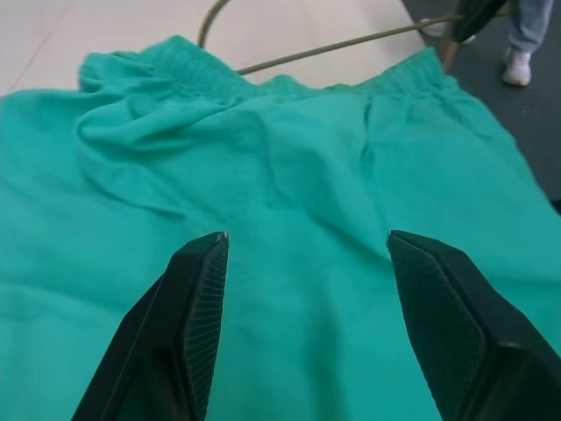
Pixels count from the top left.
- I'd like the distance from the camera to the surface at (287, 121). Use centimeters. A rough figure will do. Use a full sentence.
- In camera coordinates, the surface at (287, 121) has a depth of 18 cm.
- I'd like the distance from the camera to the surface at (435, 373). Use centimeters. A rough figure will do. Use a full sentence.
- In camera coordinates, the surface at (435, 373) has a depth of 8 cm.
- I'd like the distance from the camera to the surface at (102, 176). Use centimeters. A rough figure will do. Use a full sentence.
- In camera coordinates, the surface at (102, 176) has a depth of 18 cm.
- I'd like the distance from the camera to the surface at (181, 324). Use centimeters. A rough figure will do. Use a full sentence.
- In camera coordinates, the surface at (181, 324) has a depth of 6 cm.
